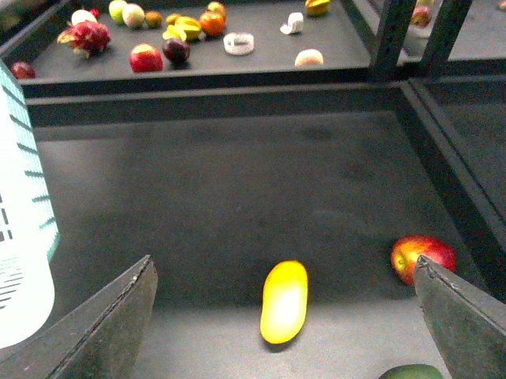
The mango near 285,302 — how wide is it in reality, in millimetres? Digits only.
61
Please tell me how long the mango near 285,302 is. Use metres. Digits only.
0.114
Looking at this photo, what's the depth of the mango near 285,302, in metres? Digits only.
0.426
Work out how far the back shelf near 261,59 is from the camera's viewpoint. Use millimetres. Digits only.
957
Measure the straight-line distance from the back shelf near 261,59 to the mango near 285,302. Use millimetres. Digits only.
769
